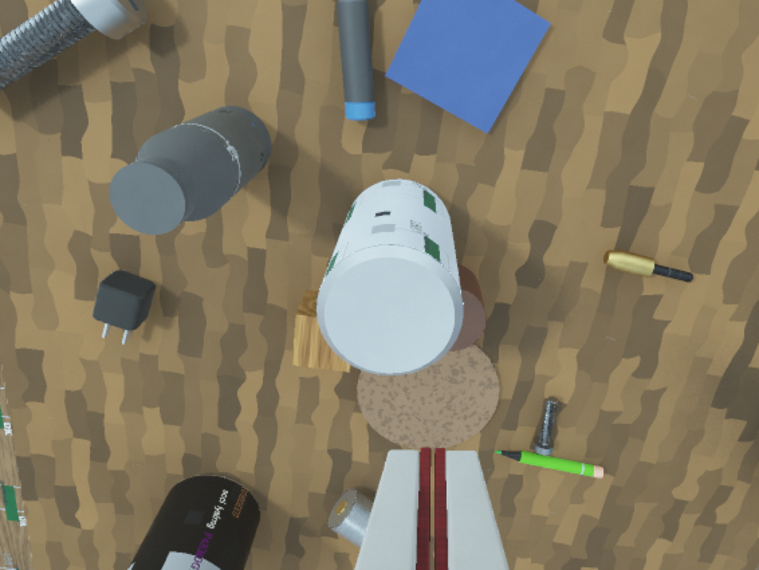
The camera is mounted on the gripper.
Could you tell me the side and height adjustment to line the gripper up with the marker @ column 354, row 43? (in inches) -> 1.7 to the left and 2.7 up
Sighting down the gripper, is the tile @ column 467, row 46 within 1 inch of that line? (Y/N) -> N
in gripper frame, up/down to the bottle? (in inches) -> 0.8 up
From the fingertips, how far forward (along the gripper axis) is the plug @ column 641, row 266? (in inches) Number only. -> 10.0
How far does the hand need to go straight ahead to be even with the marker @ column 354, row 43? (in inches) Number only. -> 9.7
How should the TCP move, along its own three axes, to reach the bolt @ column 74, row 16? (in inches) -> 7.1 to the left, 3.2 up and 9.1 forward
